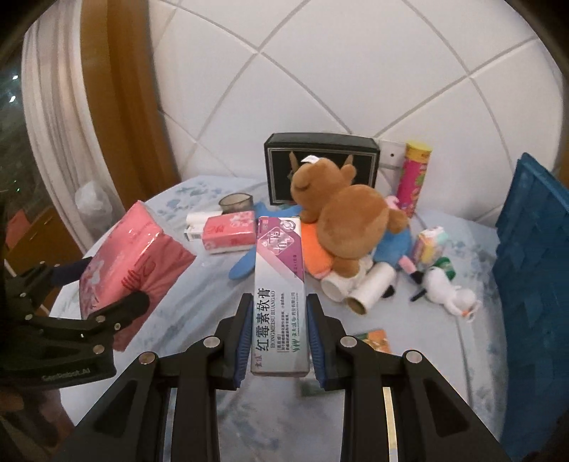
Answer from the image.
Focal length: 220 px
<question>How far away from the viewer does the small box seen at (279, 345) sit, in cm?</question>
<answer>11.0</answer>
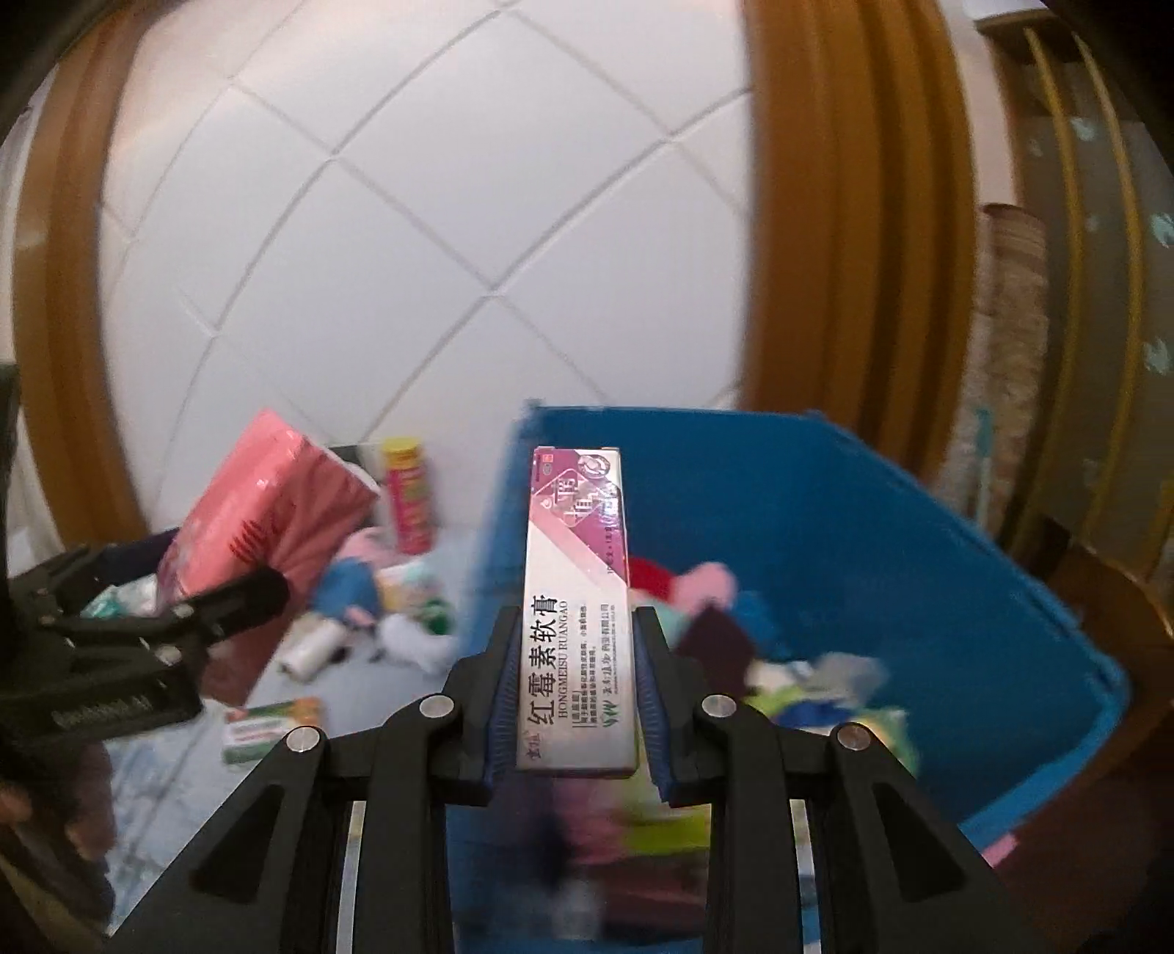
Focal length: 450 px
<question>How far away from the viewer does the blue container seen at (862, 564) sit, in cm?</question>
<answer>43.8</answer>
